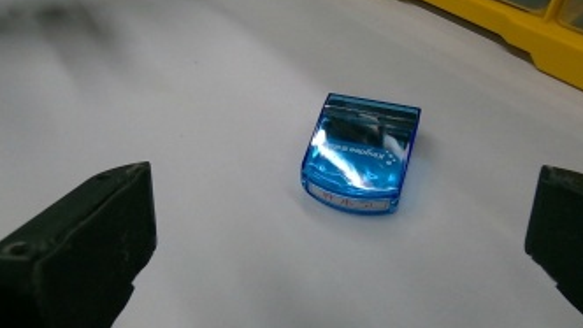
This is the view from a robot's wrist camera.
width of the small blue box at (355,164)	4.6 centimetres.
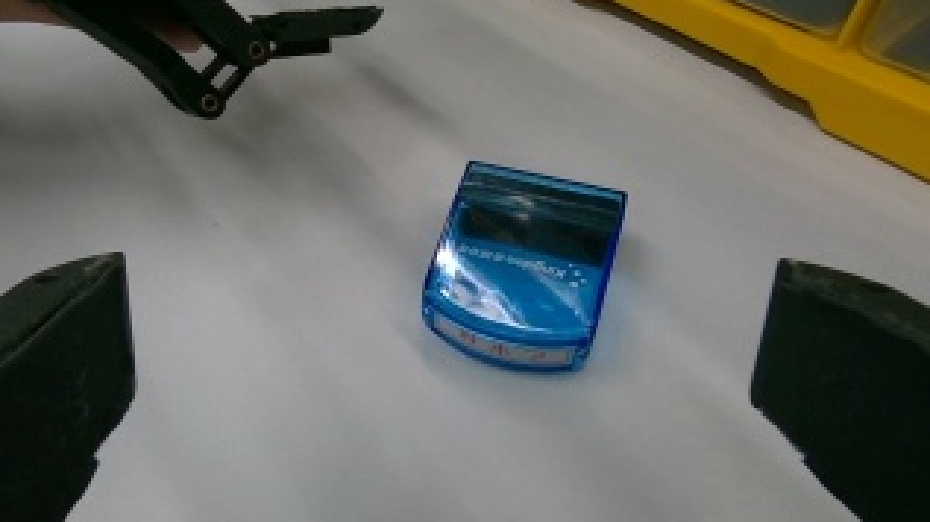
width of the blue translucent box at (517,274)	4.6 centimetres.
